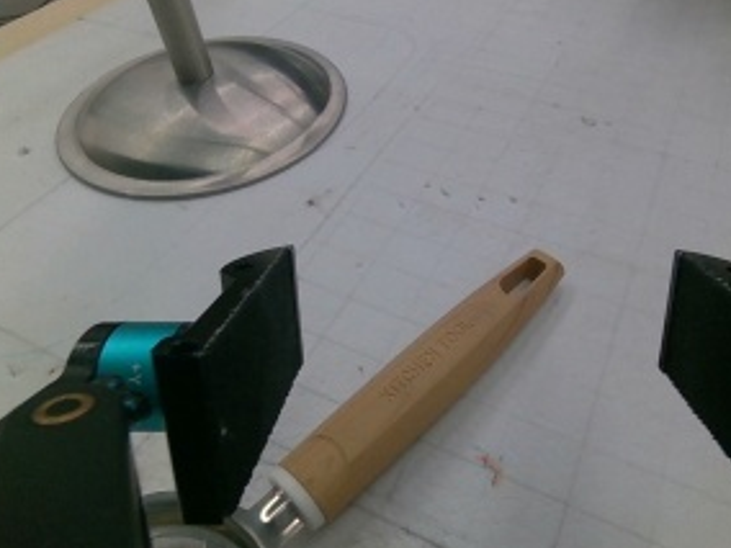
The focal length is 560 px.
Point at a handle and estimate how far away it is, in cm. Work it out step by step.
Location: (436, 366)
Endpoints: (273, 522), (554, 258)
Size in the image = √((554 − 273)² + (522 − 258)²) = 386 px
True size ≈ 12.6 cm
Distance from the camera = focal length × true size ÷ size in the image = 560 × 12.6 ÷ 386 = 18.3 cm
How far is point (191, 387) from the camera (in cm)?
7.3
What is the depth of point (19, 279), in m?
0.22
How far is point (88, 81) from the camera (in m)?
0.32
